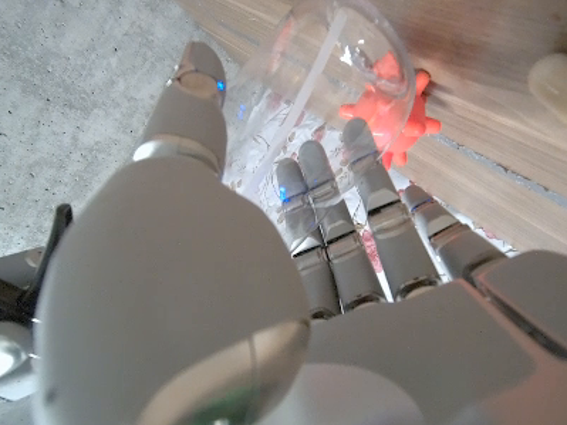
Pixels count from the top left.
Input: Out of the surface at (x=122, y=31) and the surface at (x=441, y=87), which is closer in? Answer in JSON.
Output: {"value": "surface at (x=441, y=87)"}
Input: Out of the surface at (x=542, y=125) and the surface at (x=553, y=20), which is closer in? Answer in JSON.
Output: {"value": "surface at (x=553, y=20)"}
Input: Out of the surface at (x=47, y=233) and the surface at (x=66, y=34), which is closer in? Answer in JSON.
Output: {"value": "surface at (x=66, y=34)"}
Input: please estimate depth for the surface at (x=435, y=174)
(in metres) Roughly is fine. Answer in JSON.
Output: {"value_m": 0.40}
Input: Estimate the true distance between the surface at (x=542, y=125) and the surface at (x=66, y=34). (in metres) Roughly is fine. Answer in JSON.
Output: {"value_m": 0.78}
